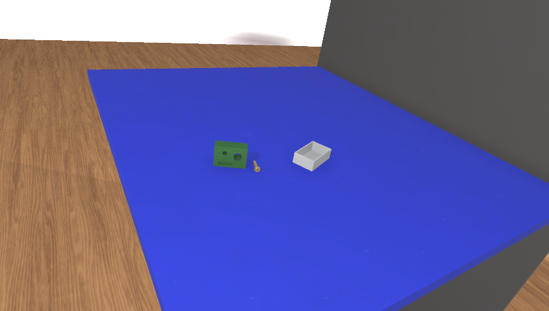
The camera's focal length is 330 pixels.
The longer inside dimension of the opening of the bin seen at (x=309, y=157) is 7.3 cm.
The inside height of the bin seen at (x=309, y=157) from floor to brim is 2.1 cm.
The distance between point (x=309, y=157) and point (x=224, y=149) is 19.5 cm.
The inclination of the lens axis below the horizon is 30 deg.
